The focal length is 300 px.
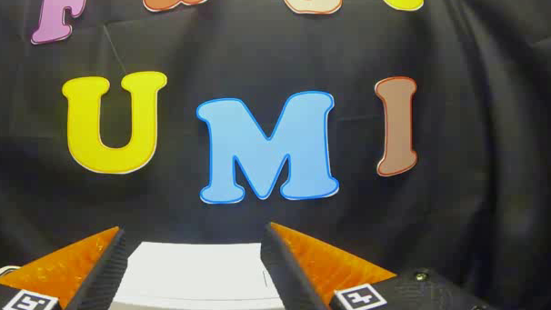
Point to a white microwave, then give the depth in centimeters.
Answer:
[193, 305], 38.7 centimeters

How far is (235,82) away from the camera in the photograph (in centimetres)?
70.4

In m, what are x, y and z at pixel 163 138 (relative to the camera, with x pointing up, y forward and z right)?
(0.043, 0.689, -0.272)

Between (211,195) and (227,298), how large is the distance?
0.335 metres

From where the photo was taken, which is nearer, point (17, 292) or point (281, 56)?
point (17, 292)

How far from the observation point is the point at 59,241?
0.661m

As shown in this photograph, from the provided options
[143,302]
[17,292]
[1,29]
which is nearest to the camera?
[17,292]

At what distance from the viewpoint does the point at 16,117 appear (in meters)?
0.618

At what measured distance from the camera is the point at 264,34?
71.2cm

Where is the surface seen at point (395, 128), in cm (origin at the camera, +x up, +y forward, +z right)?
(6.8, 77.2, 33.6)

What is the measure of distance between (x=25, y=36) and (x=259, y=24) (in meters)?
0.754

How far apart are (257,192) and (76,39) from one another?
712 millimetres

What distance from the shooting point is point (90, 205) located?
26.50 inches

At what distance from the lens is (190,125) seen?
0.695 metres

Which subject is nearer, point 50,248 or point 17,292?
point 17,292

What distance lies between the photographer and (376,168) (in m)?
0.770

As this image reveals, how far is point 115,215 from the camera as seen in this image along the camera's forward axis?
685 millimetres

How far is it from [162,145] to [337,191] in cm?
46.0
